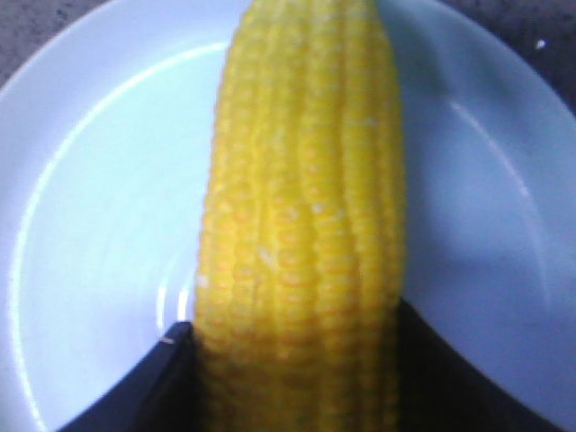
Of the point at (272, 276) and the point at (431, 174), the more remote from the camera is the point at (431, 174).
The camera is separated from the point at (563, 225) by 0.12 meters.
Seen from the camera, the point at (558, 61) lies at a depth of 0.13 meters.
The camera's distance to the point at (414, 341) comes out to 0.10 meters.
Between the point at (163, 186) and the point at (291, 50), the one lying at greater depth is the point at (163, 186).
